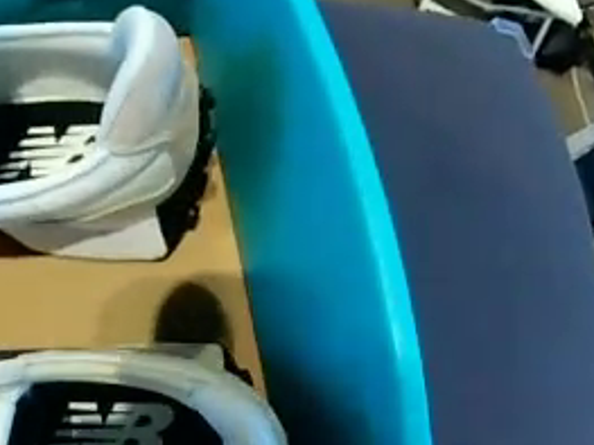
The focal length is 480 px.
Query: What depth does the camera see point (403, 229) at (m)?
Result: 0.302 meters from the camera.
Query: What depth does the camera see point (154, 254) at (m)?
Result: 0.231 meters from the camera.
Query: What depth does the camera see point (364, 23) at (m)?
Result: 0.349 meters from the camera.
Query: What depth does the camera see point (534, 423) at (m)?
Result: 0.297 meters from the camera.
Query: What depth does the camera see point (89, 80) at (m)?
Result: 0.199 meters from the camera.
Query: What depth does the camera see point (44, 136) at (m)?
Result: 0.198 meters from the camera.
